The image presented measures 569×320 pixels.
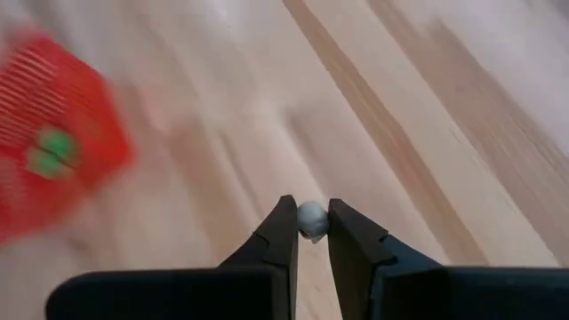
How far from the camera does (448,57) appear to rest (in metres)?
0.169

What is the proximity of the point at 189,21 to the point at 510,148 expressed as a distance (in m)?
0.240

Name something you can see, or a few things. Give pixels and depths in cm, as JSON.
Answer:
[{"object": "tiny pale round trinket", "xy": [312, 213], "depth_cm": 9.8}]

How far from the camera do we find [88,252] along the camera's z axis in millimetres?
242

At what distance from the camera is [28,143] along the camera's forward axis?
268 millimetres

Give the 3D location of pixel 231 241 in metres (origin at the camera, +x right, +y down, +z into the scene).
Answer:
(-0.041, 0.057, 0.202)

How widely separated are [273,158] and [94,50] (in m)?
0.206

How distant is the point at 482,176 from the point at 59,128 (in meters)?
0.322

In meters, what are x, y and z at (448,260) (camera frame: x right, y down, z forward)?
(0.089, 0.057, 0.160)

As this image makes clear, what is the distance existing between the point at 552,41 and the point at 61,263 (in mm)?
389

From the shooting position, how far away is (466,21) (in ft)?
0.551

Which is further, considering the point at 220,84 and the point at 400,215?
the point at 220,84

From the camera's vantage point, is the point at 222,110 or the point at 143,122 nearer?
the point at 222,110

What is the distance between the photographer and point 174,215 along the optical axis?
21.9cm

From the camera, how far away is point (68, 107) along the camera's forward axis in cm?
21.2

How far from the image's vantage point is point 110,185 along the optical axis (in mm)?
242

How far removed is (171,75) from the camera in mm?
232

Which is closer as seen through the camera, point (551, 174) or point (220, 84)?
point (551, 174)
